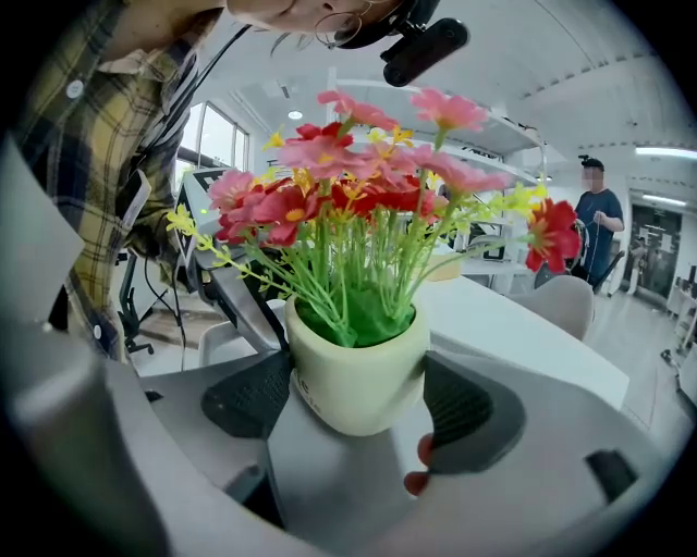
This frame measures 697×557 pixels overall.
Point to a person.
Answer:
(597, 212)

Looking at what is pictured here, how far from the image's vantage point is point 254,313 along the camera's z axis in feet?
0.38

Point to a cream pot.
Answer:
(355, 374)
